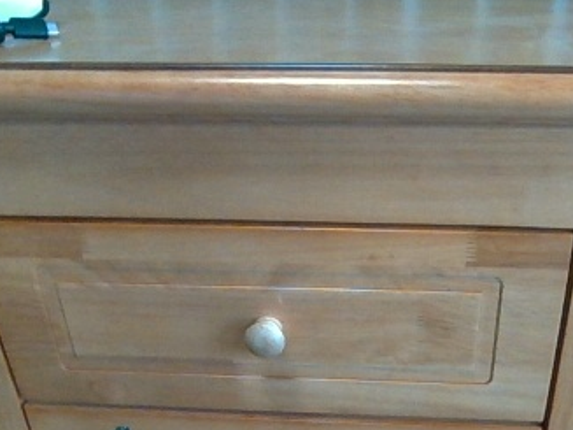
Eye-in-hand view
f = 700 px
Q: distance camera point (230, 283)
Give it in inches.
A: Maybe 17.1 inches.
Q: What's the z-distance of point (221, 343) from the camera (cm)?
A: Approximately 45.6 centimeters.
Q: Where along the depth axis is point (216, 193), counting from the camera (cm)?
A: Around 40.8 centimeters.
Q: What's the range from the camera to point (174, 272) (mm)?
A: Roughly 437 millimeters.
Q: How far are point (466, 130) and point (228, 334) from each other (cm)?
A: About 19.9 centimeters, straight-line.
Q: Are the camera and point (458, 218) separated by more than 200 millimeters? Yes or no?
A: Yes.
